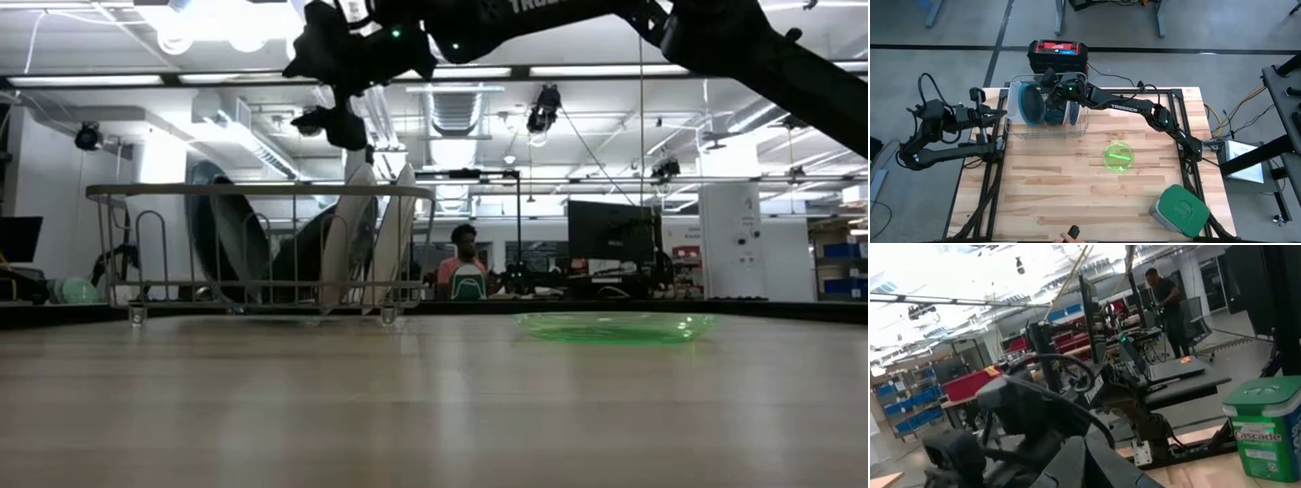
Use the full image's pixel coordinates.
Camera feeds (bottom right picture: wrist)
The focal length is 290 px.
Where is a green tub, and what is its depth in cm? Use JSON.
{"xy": [1270, 427], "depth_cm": 59.1}
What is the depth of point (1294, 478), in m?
0.602
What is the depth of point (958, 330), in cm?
499.6
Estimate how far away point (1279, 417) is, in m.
0.571
